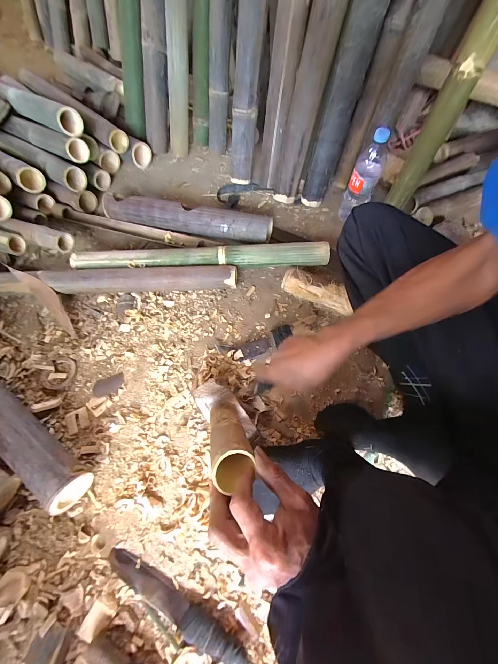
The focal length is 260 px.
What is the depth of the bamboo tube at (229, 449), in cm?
38.8
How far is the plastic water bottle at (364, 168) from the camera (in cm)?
69.0
